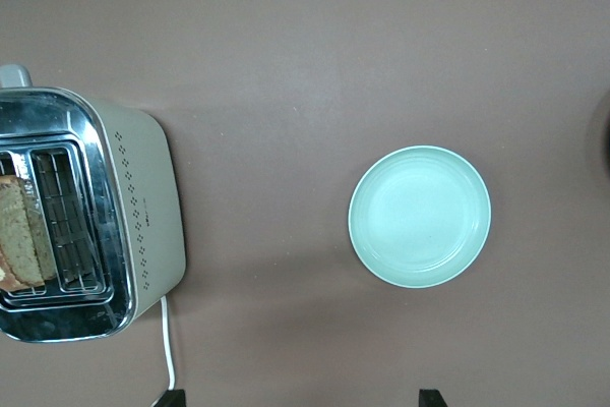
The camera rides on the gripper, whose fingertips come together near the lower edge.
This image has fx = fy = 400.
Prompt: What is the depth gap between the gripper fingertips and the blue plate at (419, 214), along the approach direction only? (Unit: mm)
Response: 407

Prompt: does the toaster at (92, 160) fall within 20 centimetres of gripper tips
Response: No

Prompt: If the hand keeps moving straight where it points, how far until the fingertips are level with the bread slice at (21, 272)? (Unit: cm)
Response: 19.6

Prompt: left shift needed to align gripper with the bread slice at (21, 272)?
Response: Yes

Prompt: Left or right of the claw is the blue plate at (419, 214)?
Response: right

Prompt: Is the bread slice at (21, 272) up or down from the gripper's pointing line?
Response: up

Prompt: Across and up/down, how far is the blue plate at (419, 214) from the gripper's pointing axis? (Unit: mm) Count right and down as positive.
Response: 139, -76

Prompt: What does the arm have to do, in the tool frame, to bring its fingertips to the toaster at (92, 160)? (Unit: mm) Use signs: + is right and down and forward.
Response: -212, -127, 214

